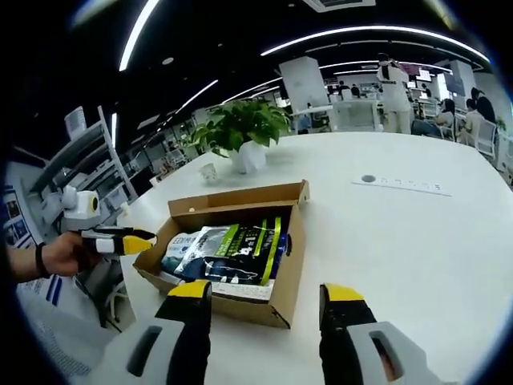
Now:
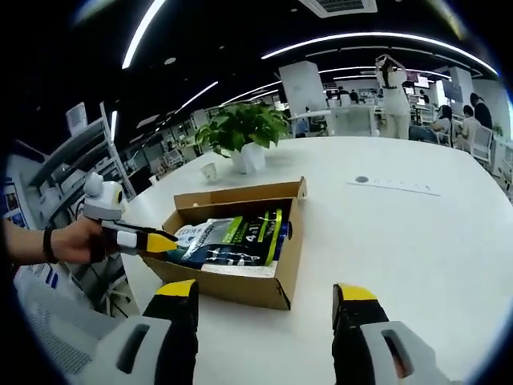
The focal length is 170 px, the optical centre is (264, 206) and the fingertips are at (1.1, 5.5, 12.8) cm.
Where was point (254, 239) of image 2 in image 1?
[250, 253]
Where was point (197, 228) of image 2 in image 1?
[191, 237]
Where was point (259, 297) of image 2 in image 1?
[256, 317]
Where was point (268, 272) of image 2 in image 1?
[263, 292]
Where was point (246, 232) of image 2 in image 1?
[242, 243]
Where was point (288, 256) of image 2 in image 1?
[287, 271]
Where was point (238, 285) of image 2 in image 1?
[232, 306]
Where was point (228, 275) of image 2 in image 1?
[221, 294]
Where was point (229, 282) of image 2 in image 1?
[222, 302]
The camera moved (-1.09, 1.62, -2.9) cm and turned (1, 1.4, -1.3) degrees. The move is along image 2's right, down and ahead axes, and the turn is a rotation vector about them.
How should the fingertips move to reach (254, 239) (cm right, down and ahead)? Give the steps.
Match in image 1: (250, 253)
Lens distortion: small
Without the rotation = (250, 253) rotated by (-1, -1.4, 1.3) degrees = (245, 256)
Parallax in y = 256 − 239 = 17 px
Pixels from centre = 256 − 206 = 50 px
Depth = (focal length × move down − pixels from centre × move ahead) / parallax = (170 × 1.62 − 50 × (-2.9)) / 17 = (275.4 − (-145)) / 17 = 420.4 / 17 = 24.7 cm
Right of the camera ≈ -1.5 cm
Down from the camera ≈ 5.0 cm
From the fingertips = (right, down, depth) − fingertips = (-1.5, 5.0, 24.7) − (1.1, 5.5, 12.8) = (-2.6, -0.5, 11.9) cm
Is that point where the fingertips would close? no
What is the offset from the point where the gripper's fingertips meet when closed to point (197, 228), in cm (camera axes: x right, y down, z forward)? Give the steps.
Match in image 1: (191, 237)
Lens distortion: too large to triangulate
Estimated depth ≈ 33.0 cm
Right of the camera ≈ -14.0 cm
Down from the camera ≈ 4.7 cm
From the fingertips = (right, down, depth) − fingertips = (-14.0, 4.7, 33.0) − (1.1, 5.5, 12.8) = (-15.1, -0.8, 20.2) cm
Is that point where the fingertips would close? no
